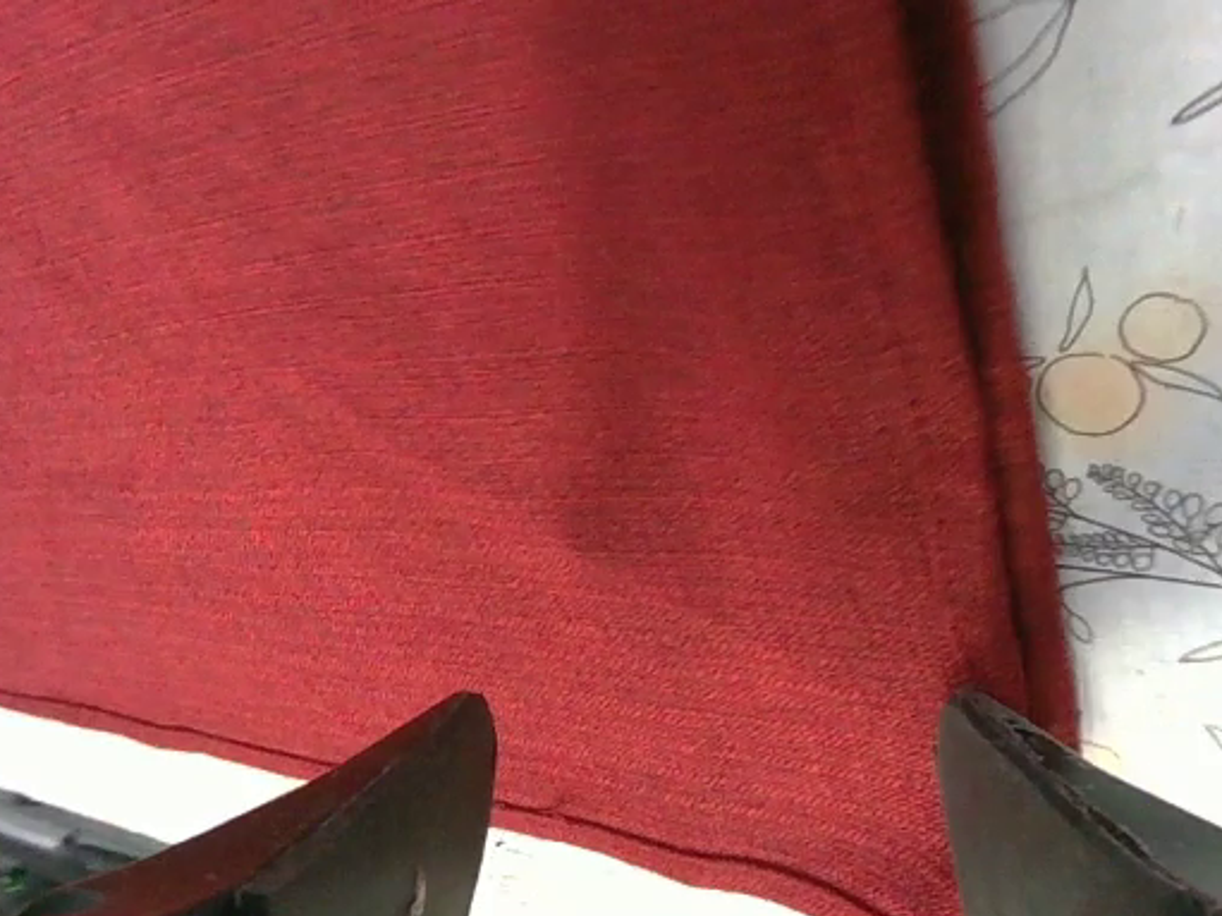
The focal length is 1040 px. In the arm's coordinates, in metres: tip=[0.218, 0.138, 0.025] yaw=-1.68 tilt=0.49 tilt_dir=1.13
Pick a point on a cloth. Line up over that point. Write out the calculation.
Cloth: pixel (333, 359)
Spot straight below the gripper: (768, 633)
Error right in the picture ≈ -0.080 m
Error up in the picture ≈ 0.027 m
Picture right, in the arm's axes = (cos(yaw), sin(yaw)) = (cos(-1.68), sin(-1.68)) = (-0.109, -0.994)
Picture up, in the arm's axes = (-sin(yaw), cos(yaw)) = (0.994, -0.109)
Move = error right × picture right + error up × picture up = -0.080 × (-0.109, -0.994) + 0.027 × (0.994, -0.109) = (0.036, 0.077) m
Target = tip + move = (0.218, 0.138) + (0.036, 0.077) = (0.254, 0.215) m
Length of the move = √(0.036² + 0.077²) = 0.085 m
Already lined up (within 0.02 m)? 0.085 ≥ 0.02, so no
